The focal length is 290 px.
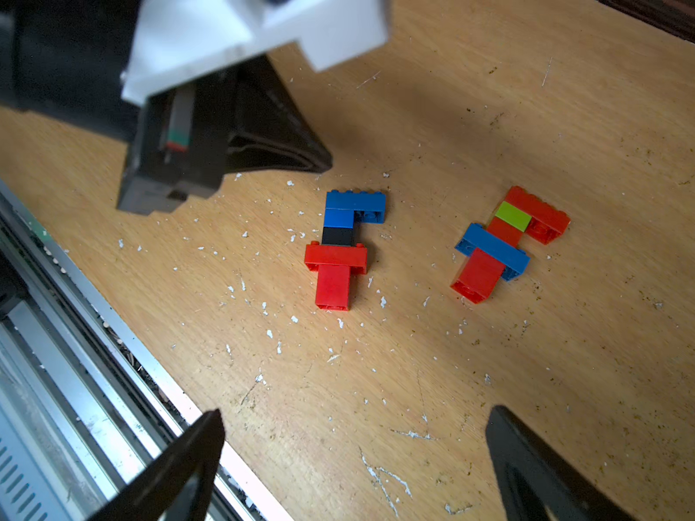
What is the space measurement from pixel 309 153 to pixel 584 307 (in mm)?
308

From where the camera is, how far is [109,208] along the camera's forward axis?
1.197 ft

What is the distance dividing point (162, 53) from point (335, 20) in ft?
0.190

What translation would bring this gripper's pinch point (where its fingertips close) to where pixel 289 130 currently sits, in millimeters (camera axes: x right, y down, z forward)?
(-31, -113, 55)

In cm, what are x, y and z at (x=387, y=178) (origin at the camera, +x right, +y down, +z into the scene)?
(4.8, -9.1, 34.9)

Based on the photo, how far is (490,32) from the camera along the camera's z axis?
1.306 ft

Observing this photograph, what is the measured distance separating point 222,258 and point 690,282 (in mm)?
494

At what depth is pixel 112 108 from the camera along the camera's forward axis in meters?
0.114

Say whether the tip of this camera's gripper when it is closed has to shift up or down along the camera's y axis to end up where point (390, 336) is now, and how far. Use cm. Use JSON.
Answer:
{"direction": "down", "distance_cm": 2.3}

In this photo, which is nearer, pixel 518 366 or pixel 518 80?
pixel 518 366

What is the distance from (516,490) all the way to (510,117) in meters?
0.390

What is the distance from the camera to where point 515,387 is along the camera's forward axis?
281 millimetres

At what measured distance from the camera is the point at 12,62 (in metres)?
0.094

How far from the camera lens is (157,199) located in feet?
0.422

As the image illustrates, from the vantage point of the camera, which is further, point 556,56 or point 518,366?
point 556,56

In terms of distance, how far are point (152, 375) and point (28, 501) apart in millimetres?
136

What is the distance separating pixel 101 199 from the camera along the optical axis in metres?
0.369

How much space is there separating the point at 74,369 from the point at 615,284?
575 millimetres

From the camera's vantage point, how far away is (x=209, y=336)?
0.314 meters

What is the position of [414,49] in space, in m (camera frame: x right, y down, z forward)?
(0.091, -0.271, 0.399)

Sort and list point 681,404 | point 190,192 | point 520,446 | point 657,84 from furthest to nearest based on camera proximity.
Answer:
1. point 657,84
2. point 681,404
3. point 190,192
4. point 520,446

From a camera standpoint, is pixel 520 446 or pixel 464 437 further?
pixel 464 437

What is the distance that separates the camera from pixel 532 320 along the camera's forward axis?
296mm

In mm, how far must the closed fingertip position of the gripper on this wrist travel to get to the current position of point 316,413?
214

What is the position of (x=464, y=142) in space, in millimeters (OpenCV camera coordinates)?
(143, -134, 355)

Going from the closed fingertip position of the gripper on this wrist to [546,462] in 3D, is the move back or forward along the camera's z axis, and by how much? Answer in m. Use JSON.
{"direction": "back", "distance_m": 0.026}

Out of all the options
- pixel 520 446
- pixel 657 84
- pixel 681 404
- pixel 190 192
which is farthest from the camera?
pixel 657 84
